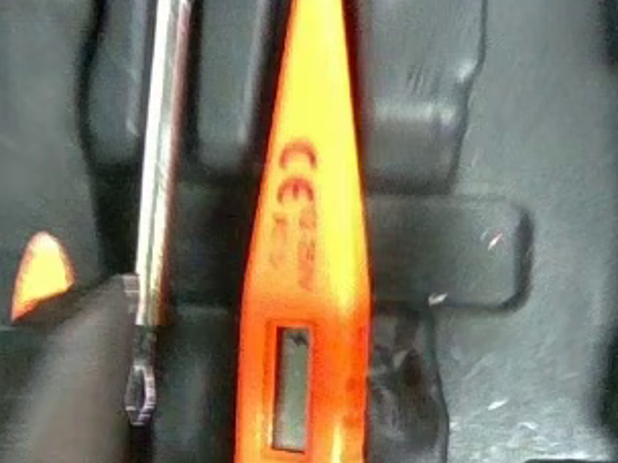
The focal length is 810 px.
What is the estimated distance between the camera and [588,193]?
12.9 centimetres

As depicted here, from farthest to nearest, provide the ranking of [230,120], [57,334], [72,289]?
[230,120] > [72,289] > [57,334]

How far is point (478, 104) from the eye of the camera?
0.130m

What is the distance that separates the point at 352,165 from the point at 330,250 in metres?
0.013

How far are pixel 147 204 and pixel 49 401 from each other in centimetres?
4.8

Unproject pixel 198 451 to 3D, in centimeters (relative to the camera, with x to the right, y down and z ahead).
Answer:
(-1.6, 3.3, 12.1)

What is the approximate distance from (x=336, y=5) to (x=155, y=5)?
2.6 centimetres

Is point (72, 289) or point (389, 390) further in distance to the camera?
point (389, 390)

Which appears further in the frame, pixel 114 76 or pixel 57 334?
pixel 114 76

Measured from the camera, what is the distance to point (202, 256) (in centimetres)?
12.2

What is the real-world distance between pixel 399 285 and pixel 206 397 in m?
0.034

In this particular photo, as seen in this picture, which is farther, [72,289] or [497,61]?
[497,61]

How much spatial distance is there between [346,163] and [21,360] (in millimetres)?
52

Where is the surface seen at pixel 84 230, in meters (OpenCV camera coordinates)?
(-0.032, 0.000, 0.117)

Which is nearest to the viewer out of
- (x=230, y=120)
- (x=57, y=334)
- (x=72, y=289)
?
(x=57, y=334)

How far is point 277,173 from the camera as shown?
11.2 cm

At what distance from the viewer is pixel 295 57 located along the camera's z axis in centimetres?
11.4

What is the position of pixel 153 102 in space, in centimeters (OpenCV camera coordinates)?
(-2.2, -1.9, 11.8)

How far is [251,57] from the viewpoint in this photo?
0.120 metres

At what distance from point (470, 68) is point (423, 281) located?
33 millimetres

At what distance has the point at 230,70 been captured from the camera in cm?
12.1

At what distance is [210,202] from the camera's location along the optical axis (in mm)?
122

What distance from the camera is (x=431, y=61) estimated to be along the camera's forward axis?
119 mm
